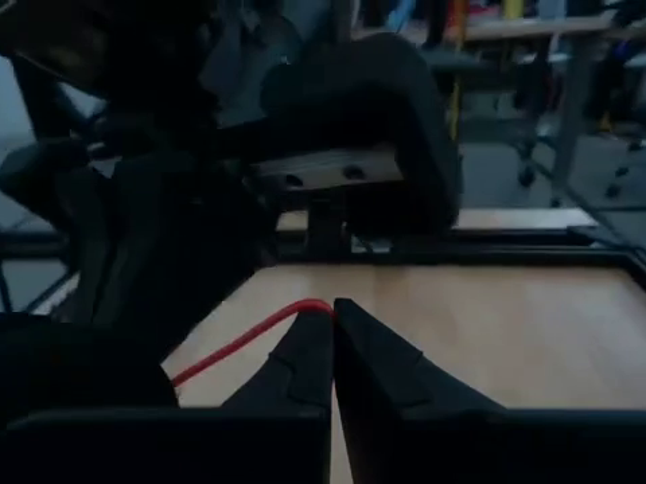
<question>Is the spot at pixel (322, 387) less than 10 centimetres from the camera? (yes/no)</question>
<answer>yes</answer>
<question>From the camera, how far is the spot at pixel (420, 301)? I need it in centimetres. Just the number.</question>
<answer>51.8</answer>
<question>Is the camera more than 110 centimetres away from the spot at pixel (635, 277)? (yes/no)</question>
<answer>no</answer>
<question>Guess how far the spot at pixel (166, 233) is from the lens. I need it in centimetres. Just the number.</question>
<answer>13.9</answer>
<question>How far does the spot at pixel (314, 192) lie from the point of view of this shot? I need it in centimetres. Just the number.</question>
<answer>14.3</answer>
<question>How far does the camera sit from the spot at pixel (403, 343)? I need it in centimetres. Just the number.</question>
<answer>8.1</answer>
